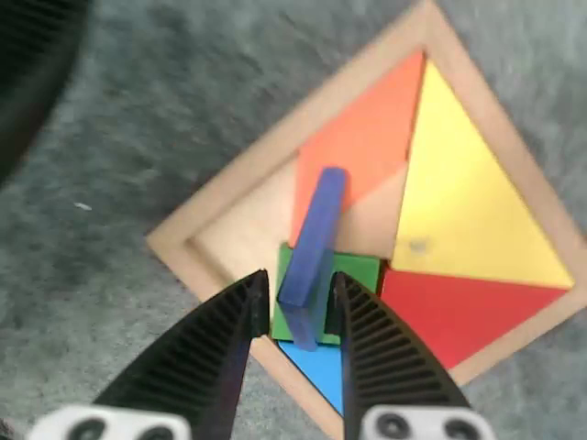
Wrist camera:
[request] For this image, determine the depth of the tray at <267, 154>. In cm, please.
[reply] About 14.0 centimeters.
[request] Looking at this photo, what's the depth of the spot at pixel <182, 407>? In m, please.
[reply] Its depth is about 0.080 meters.
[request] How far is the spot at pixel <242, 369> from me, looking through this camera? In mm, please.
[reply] It's roughly 104 millimeters from the lens.
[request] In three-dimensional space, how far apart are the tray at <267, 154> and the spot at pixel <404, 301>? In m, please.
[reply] It's about 0.073 meters.
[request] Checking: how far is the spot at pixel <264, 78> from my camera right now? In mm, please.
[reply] 140 millimeters, roughly.
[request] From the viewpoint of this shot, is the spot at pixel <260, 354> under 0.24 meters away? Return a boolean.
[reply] true
